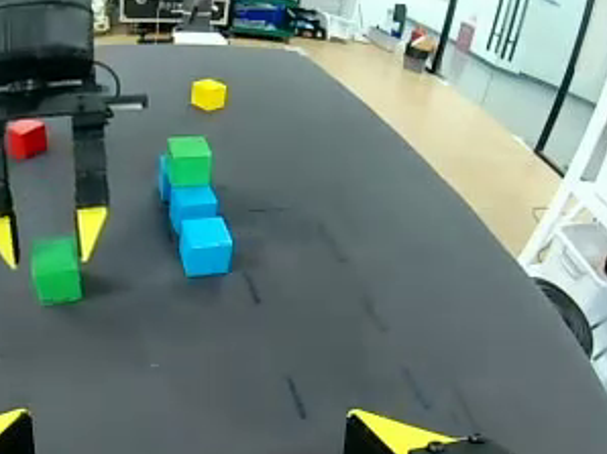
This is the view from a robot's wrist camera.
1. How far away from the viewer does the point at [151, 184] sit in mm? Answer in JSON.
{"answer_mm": 371}
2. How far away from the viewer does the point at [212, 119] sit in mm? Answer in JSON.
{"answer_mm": 504}
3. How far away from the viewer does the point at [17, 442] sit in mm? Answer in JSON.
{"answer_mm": 73}
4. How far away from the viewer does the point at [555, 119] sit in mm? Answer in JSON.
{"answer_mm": 3139}
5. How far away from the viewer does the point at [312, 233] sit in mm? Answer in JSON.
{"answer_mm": 369}
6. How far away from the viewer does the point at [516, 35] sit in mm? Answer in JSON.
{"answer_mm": 3358}
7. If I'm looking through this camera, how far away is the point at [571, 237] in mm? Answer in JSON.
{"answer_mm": 1385}
